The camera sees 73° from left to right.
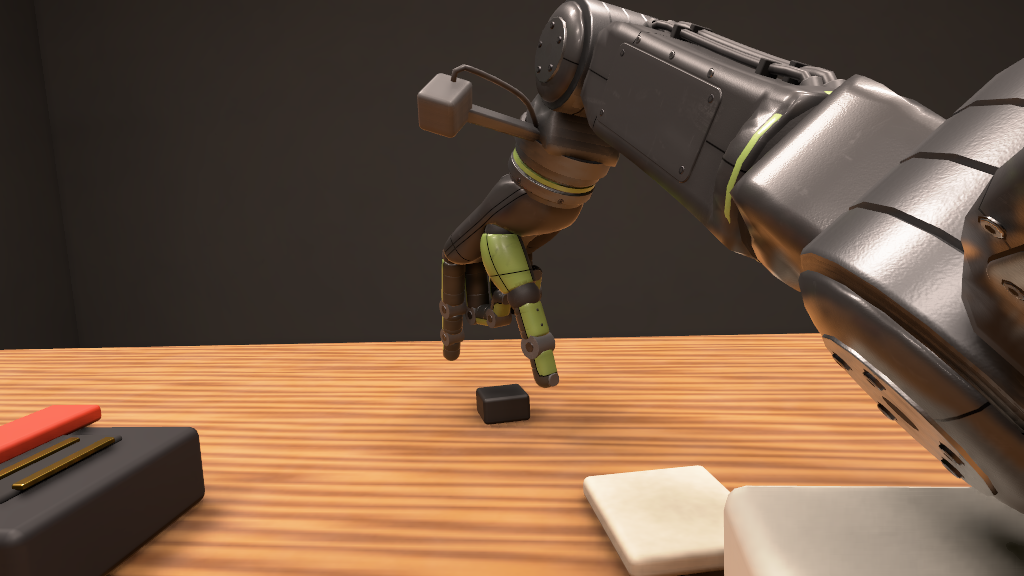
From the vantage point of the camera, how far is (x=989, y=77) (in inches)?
168.66

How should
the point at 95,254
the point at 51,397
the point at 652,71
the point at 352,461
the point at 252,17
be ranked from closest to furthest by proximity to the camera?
the point at 652,71, the point at 352,461, the point at 51,397, the point at 252,17, the point at 95,254

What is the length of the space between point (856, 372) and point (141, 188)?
222.46 inches

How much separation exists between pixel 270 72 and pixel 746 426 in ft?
16.30

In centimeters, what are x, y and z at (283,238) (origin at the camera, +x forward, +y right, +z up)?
(497.1, -163.4, 35.4)

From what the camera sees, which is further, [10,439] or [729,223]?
[10,439]

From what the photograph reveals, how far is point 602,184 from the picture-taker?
4652mm

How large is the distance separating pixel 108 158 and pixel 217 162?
0.84 meters

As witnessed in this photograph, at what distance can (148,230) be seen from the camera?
16.683ft

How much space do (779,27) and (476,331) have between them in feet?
9.18

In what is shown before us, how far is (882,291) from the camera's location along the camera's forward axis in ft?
0.48

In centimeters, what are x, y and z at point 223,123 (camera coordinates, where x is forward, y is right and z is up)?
(490.4, -203.6, 116.1)

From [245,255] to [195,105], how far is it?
110.5 cm

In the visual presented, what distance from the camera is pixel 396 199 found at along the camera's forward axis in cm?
483.3

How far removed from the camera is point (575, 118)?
0.42 m

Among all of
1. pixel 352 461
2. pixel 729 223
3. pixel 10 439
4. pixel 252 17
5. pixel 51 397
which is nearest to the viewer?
pixel 729 223

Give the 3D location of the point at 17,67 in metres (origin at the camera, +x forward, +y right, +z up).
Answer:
(4.787, -3.405, 1.518)

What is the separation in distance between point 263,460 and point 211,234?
16.476 ft

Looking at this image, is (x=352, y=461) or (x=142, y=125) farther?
(x=142, y=125)

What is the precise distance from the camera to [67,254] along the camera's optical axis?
5.19m

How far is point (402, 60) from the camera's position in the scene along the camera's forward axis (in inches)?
184.82

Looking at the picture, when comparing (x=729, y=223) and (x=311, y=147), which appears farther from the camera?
(x=311, y=147)

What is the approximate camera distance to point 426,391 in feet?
1.97
